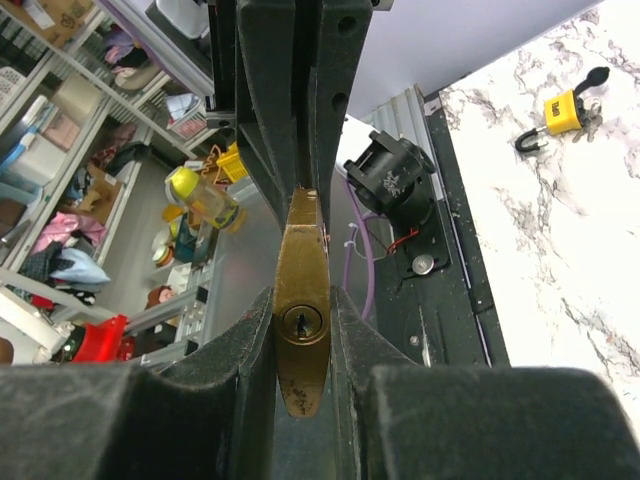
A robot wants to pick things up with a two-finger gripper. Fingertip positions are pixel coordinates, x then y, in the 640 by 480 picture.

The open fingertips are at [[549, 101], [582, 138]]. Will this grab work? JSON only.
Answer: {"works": true}

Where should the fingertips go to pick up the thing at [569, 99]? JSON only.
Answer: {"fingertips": [[536, 111], [593, 130]]}

